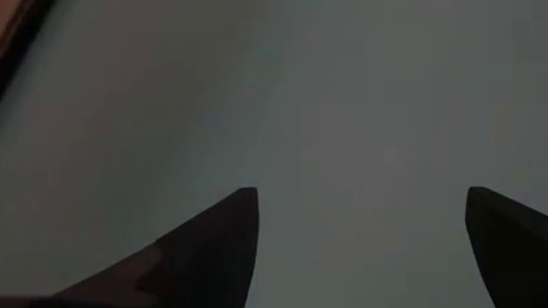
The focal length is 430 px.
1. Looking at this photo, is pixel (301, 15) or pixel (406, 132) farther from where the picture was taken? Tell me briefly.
The farther one is pixel (301, 15).
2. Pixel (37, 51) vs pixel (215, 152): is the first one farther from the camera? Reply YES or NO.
YES
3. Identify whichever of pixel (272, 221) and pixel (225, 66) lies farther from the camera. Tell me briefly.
Pixel (225, 66) lies farther out.
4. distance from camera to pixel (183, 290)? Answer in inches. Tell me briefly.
Looks like 2.7 in.
